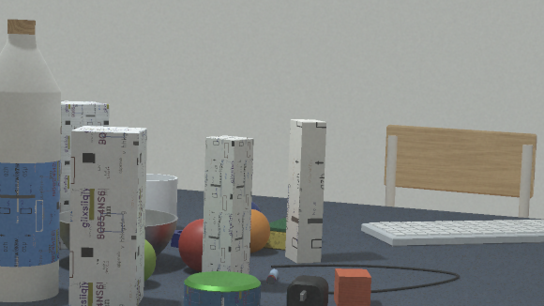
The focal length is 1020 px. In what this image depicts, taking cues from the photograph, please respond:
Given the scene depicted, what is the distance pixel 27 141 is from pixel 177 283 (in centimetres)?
26.5

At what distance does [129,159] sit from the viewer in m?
1.098

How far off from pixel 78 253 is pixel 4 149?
0.140 metres

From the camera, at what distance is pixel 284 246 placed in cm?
148.3

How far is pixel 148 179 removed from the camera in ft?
5.320

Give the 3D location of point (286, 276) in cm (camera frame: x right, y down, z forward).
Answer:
(1.9, 15.9, 131.3)

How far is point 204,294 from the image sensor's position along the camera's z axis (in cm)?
109.2

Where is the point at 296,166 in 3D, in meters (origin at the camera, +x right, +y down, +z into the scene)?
(0.034, 0.019, 1.394)

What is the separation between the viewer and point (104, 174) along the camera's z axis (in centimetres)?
110.0

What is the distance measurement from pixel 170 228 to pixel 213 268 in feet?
0.375

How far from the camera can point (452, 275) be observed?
53.16 inches

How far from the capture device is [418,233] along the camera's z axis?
1570mm

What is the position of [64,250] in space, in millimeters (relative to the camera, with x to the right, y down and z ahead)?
(-290, 136, 1436)

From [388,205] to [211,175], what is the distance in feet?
5.623

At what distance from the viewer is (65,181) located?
1.429m

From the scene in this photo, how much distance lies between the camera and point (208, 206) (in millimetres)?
1235
